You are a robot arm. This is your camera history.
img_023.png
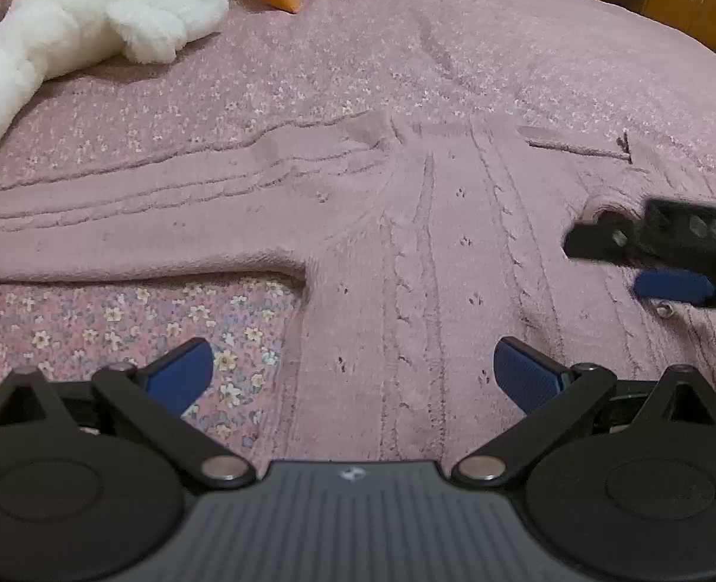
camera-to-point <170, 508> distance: 5.2 centimeters
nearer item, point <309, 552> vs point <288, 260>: point <309, 552>
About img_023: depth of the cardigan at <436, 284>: 24.7 centimeters
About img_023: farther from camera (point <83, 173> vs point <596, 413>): point <83, 173>
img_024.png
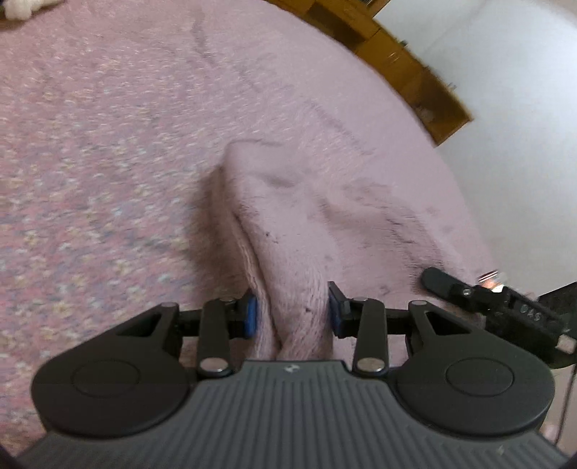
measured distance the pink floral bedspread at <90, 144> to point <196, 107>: 13.7 centimeters
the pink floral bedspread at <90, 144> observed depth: 16.5 centimeters
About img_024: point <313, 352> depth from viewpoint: 11.8 centimeters
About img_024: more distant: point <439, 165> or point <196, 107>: point <439, 165>
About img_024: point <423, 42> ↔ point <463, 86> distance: 85.8 centimeters
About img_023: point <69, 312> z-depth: 21.3 centimeters
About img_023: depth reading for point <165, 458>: 6.5 centimeters
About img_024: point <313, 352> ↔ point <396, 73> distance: 263.9 centimeters
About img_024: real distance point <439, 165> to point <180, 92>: 90.5 centimeters
